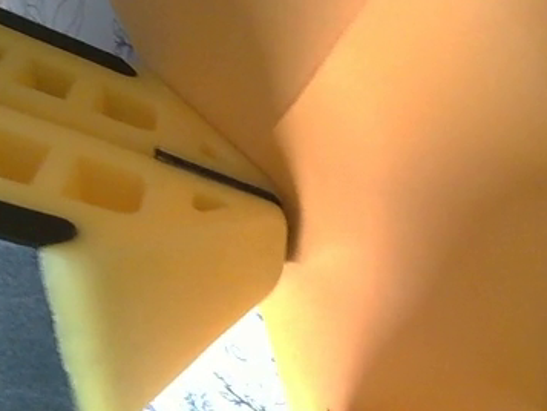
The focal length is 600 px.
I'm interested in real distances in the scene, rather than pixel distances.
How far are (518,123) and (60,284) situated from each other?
0.052 metres

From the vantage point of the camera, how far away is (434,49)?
0.066m

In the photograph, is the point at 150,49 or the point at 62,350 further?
the point at 150,49

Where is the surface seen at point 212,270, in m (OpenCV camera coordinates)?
(-0.008, 0.009, 0.083)

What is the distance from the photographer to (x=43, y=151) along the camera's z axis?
7.9 centimetres

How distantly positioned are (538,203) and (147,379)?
0.055m

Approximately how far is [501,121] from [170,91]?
0.204 feet

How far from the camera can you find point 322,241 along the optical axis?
0.090m

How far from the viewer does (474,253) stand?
2.75 inches

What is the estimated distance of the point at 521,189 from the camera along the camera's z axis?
2.47 inches

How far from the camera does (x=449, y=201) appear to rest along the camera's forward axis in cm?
7.0

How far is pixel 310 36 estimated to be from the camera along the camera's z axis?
0.080m

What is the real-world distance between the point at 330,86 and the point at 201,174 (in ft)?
0.077

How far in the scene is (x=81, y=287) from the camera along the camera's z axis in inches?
2.67

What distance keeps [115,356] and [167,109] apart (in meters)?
0.043

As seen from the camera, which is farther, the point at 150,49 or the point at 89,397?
the point at 150,49

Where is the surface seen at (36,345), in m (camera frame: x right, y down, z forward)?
(-0.028, 0.017, 0.072)

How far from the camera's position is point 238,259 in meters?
0.087

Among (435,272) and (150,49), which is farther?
(150,49)

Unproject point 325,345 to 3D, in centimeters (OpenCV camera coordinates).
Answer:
(0.8, 2.3, 9.6)

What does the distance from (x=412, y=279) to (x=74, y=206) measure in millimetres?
43
